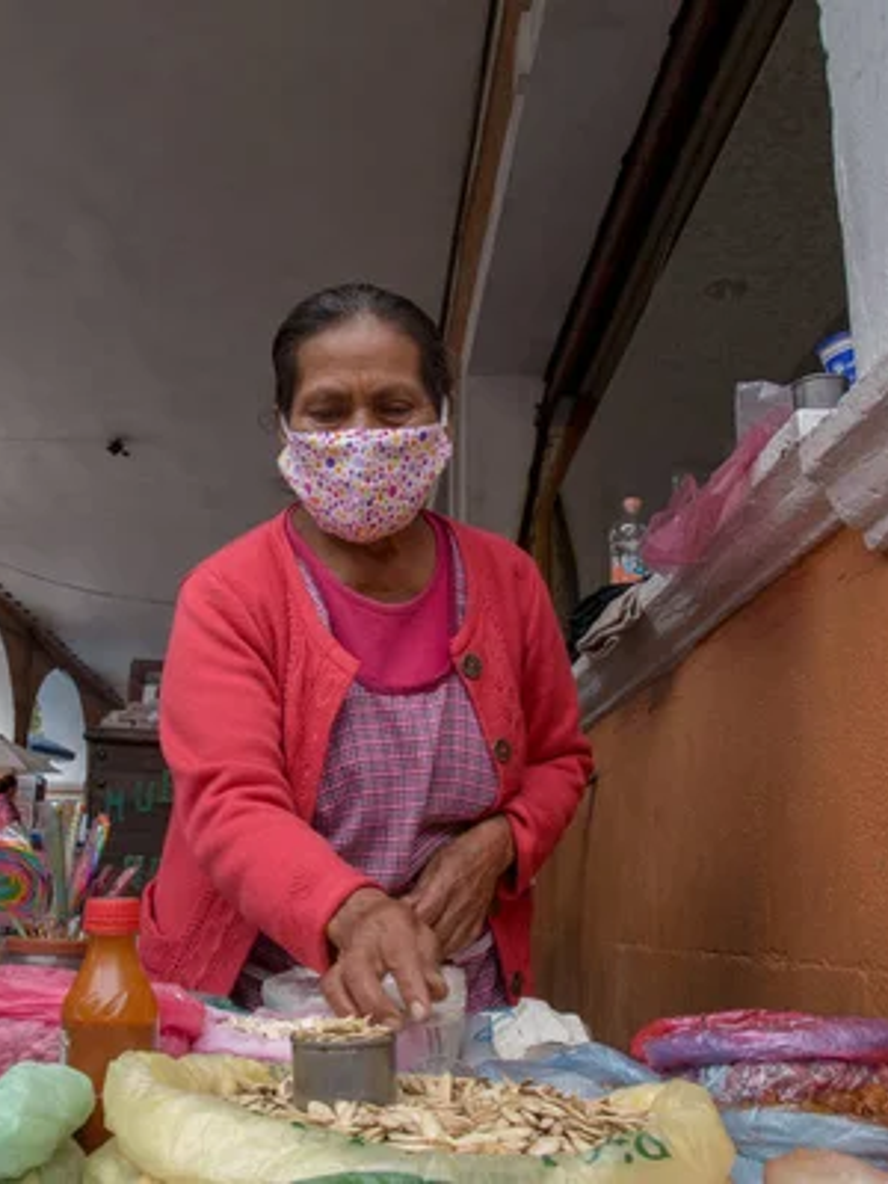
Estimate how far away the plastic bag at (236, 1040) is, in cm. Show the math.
Endpoints: (195, 1044), (290, 1057)
True size ≈ 9.8 cm
Size in pixels = sqrt((290 - 195)^2 + (1057 - 1044)^2) = 96 px
Focal length ≈ 1150 px
Depth = focal length * true size / size in pixels = 1150 * 9.8 / 96 = 117.4 cm
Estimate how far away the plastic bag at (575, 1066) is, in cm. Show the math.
Endpoints: (475, 1073), (655, 1074)
True size ≈ 17.7 cm
Size in pixels = sqrt((655 - 475)^2 + (1074 - 1073)^2) = 180 px
Depth = focal length * true size / size in pixels = 1150 * 17.7 / 180 = 113.1 cm
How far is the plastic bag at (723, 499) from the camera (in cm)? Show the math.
Endpoints: (784, 408), (650, 570)
True size ≈ 35.4 cm
Size in pixels = sqrt((784 - 650)^2 + (570 - 408)^2) = 210 px
Depth = focal length * true size / size in pixels = 1150 * 35.4 / 210 = 193.9 cm
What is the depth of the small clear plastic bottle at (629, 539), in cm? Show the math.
Endpoints: (626, 496), (627, 583)
True size ≈ 25.3 cm
Size in pixels = sqrt((627 - 626)^2 + (583 - 496)^2) = 87 px
Depth = focal length * true size / size in pixels = 1150 * 25.3 / 87 = 334.4 cm
